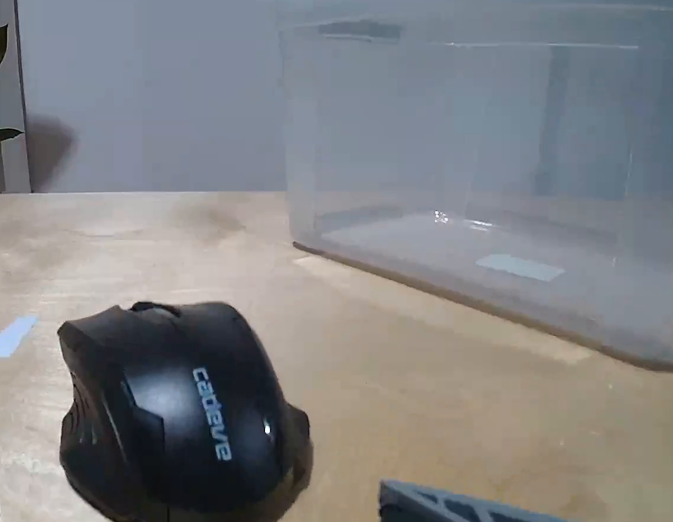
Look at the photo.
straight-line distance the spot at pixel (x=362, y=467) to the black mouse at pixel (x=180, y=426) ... 6.1 centimetres
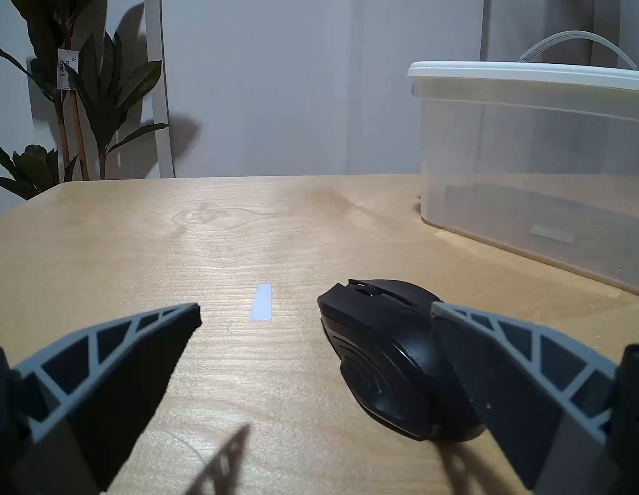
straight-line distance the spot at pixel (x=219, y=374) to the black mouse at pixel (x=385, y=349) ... 9.2 centimetres
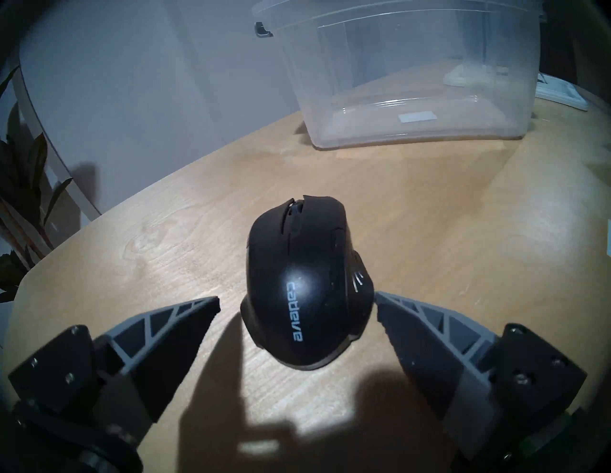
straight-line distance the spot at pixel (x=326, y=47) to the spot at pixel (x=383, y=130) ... 10.1 centimetres
